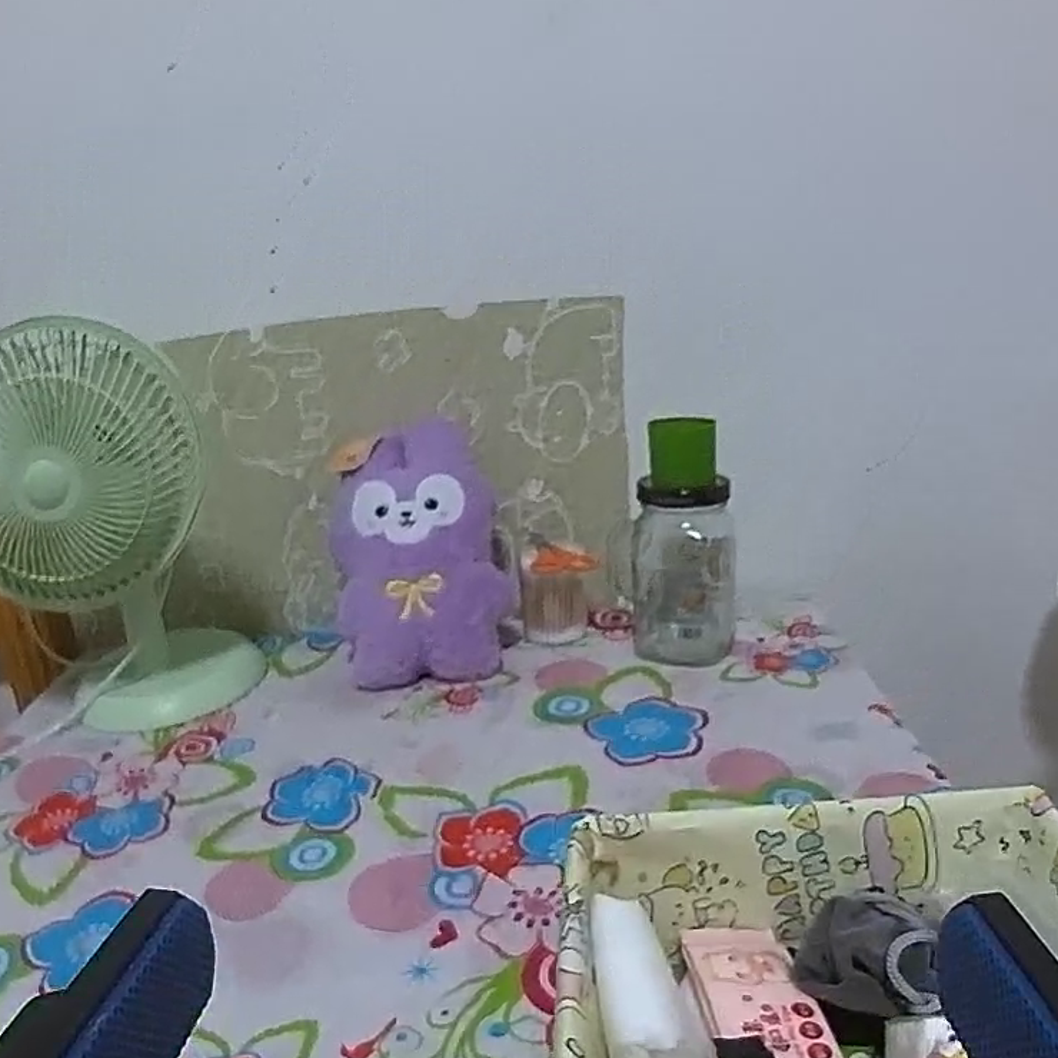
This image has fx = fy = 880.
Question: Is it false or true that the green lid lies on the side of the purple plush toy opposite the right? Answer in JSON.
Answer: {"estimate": "false"}

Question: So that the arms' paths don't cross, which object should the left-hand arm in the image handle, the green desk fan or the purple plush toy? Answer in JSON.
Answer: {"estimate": "the green desk fan"}

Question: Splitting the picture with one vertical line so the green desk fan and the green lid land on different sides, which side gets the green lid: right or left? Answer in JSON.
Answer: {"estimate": "right"}

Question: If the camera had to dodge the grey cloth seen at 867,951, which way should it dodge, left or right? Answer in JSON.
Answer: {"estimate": "left"}

